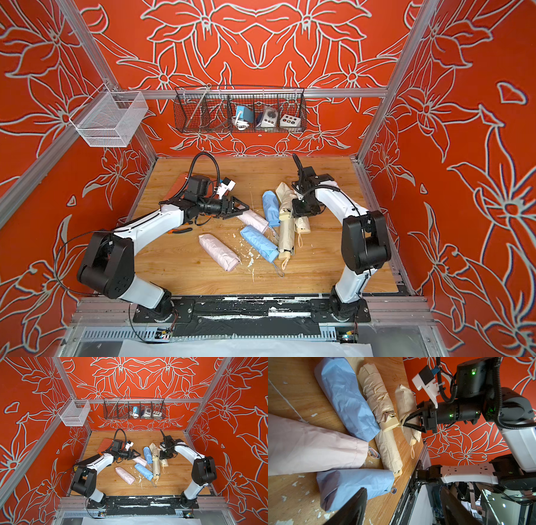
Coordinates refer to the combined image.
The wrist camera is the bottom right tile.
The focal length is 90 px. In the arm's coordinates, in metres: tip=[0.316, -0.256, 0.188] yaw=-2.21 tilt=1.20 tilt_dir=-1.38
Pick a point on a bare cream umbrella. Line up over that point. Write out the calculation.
Bare cream umbrella: at (378, 399)
Going straight down, the gripper lands at: (340, 483)
Error right in the image ≈ 0.067 m
Error up in the image ≈ 0.195 m
Image right, in the arm's axes = (cos(yaw), sin(yaw)) = (cos(-2.21), sin(-2.21)) = (-0.597, -0.803)
Image up, in the arm's axes = (-sin(yaw), cos(yaw)) = (0.803, -0.597)
Move = error right × image right + error up × image up = 0.067 × (-0.597, -0.803) + 0.195 × (0.803, -0.597) = (0.117, -0.170) m
Target = tip + move = (0.316, -0.256) + (0.117, -0.170) = (0.433, -0.426) m
Distance to move = √(0.117² + (-0.170)²) = 0.206 m
Lined up before moving (within 0.02 m)? 0.206 ≥ 0.02, so no
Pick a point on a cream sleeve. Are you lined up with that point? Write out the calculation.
Cream sleeve: at (405, 403)
Going straight down, the gripper lands at: (340, 483)
Error right in the image ≈ 0.109 m
Error up in the image ≈ 0.184 m
Image right, in the arm's axes = (cos(yaw), sin(yaw)) = (cos(-2.21), sin(-2.21)) = (-0.597, -0.803)
Image up, in the arm's axes = (-sin(yaw), cos(yaw)) = (0.803, -0.597)
Move = error right × image right + error up × image up = 0.109 × (-0.597, -0.803) + 0.184 × (0.803, -0.597) = (0.083, -0.197) m
Target = tip + move = (0.316, -0.256) + (0.083, -0.197) = (0.399, -0.453) m
Distance to move = √(0.083² + (-0.197)²) = 0.214 m
Lined up (within 0.02 m)? 0.214 ≥ 0.02, so no
